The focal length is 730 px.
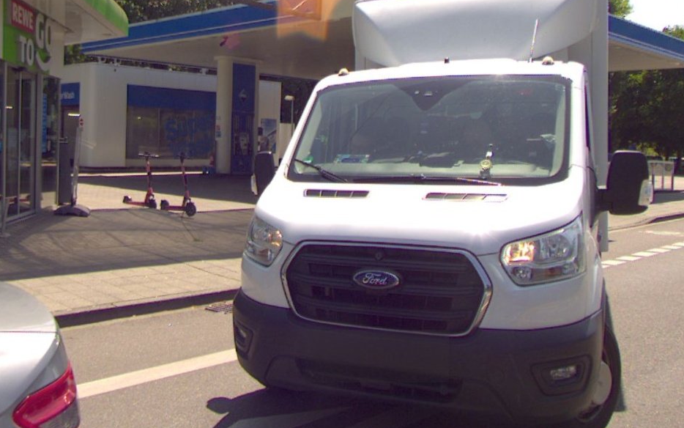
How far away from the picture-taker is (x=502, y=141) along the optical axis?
18.1 ft

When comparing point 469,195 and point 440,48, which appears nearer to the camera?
point 469,195

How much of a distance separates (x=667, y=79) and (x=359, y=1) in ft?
190

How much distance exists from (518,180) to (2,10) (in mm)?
8261

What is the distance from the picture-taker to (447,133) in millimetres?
6485

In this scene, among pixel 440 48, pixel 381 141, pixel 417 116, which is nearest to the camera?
pixel 417 116

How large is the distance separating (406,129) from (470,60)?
0.97m

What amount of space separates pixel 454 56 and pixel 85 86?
87.2 feet

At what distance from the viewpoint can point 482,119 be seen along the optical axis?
6.59 meters

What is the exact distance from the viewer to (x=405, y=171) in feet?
14.4

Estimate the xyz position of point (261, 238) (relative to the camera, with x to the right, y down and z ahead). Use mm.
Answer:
(-488, 142, 4378)

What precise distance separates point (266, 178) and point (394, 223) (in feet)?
5.15

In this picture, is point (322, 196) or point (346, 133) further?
point (346, 133)

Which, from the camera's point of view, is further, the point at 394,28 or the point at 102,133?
the point at 102,133

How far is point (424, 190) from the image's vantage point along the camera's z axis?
161 inches

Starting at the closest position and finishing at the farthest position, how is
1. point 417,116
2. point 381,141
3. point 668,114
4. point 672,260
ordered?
point 417,116
point 381,141
point 672,260
point 668,114

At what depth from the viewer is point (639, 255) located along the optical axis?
498 inches

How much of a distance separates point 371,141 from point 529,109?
1620mm

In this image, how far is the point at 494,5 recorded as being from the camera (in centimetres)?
607

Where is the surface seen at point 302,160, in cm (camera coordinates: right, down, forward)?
(-26, -34, 480)

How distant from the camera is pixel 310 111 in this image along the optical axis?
5207 mm

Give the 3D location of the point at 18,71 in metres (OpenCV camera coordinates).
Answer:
(-5.08, -2.15, 10.70)

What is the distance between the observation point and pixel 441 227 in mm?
3738
